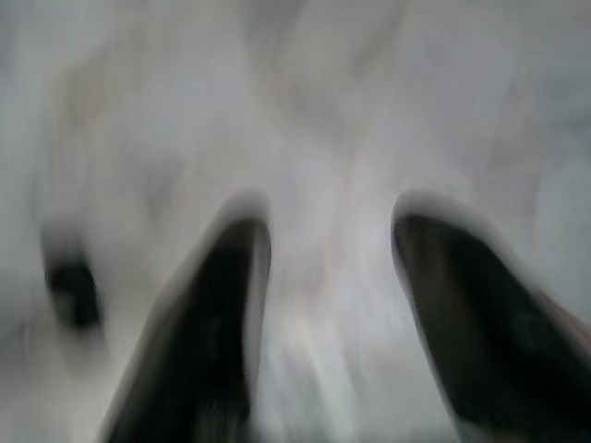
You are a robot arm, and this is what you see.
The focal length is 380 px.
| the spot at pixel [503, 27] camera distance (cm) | 88.2 |
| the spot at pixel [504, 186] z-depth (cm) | 80.7 |
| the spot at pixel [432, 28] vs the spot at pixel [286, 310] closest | spot at pixel [286, 310] |
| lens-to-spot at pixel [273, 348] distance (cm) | 67.6 |
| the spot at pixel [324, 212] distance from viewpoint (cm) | 74.1 |
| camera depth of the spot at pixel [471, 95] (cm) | 84.2 |
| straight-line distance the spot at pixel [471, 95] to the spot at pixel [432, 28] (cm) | 18.7 |
